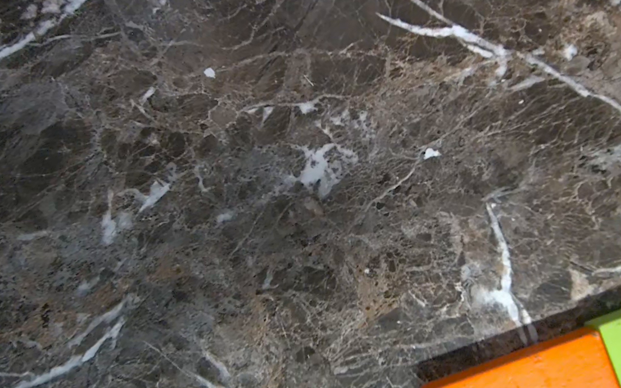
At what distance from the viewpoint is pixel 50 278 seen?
229 millimetres

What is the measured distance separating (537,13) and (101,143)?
10.33 inches

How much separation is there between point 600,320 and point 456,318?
0.069 metres

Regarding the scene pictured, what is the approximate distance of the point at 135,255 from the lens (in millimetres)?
224

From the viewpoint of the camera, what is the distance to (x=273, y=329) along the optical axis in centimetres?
20.2

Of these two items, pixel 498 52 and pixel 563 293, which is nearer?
pixel 563 293

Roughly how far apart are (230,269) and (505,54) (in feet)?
0.630

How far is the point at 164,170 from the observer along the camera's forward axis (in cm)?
23.1

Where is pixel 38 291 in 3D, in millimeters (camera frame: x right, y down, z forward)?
(-141, 49, 229)

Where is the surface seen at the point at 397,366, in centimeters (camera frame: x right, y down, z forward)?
(4.5, 8.2, 18.7)

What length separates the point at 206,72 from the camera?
238 millimetres

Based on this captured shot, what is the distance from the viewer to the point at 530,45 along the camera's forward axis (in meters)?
0.207

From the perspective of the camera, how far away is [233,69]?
0.774ft

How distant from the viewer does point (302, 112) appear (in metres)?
0.223

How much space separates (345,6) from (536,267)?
0.178 m

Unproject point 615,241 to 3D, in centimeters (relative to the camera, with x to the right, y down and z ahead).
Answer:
(16.2, 2.4, 17.7)

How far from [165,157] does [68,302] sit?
0.086 metres

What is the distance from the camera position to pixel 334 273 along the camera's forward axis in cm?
20.2

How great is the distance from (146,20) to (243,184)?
0.377 ft

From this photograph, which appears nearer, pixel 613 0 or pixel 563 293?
pixel 563 293
